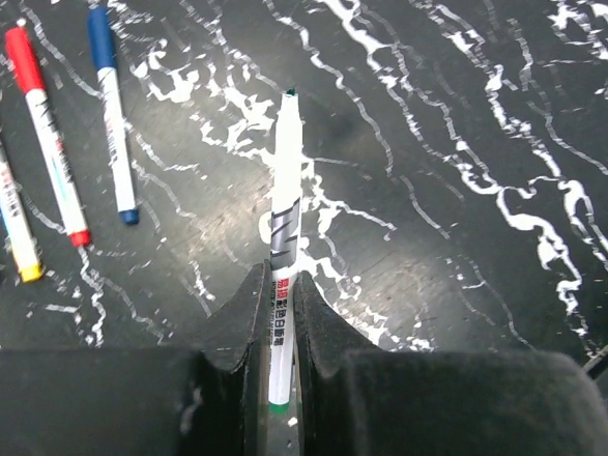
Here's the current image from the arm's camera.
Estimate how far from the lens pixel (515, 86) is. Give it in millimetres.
305 millimetres

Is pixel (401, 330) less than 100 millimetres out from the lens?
no

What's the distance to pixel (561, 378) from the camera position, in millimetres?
34 millimetres

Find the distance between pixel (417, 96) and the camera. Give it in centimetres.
29.2 centimetres

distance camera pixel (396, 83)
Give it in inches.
11.4 inches

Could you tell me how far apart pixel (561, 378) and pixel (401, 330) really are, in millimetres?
247 millimetres

